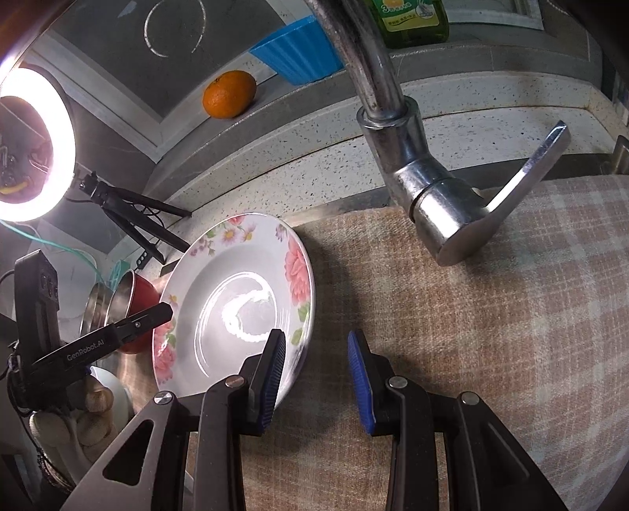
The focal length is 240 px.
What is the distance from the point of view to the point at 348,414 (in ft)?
0.416

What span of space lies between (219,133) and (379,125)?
25.1cm

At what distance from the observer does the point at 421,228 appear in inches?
4.70

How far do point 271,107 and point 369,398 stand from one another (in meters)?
0.294

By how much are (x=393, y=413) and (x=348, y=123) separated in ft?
0.930

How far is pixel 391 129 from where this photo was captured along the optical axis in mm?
106

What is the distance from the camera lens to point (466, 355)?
4.31 inches

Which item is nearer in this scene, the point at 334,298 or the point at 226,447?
the point at 226,447

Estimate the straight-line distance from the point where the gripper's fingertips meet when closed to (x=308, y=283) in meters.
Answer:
0.032

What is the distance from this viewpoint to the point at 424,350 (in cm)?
12.2

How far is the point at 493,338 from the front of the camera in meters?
0.105

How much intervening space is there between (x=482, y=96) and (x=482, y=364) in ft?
0.933

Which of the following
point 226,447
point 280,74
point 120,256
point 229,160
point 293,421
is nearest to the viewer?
point 226,447

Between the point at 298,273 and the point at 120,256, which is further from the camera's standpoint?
the point at 120,256

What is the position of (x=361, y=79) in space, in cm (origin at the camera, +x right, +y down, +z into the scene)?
(2.2, -9.1, 8.6)

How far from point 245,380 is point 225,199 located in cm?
33.0

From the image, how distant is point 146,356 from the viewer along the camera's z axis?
251mm

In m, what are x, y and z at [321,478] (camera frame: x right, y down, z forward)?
(0.004, 0.133, 0.115)

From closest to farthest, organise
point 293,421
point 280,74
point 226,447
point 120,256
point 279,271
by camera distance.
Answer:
1. point 226,447
2. point 293,421
3. point 279,271
4. point 280,74
5. point 120,256

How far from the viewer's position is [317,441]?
0.127 m

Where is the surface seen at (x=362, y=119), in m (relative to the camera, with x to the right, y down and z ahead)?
(0.025, -0.084, 0.112)

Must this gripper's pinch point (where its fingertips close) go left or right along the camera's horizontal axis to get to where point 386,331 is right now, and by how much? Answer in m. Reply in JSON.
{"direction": "right", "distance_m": 0.041}

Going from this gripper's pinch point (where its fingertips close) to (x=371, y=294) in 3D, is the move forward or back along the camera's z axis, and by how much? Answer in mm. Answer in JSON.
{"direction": "forward", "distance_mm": 20}

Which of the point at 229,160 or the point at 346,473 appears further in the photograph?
the point at 229,160

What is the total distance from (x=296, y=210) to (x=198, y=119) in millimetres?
291

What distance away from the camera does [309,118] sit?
241 mm

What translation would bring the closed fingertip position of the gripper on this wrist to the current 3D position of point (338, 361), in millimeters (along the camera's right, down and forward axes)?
(13, 19, 14)
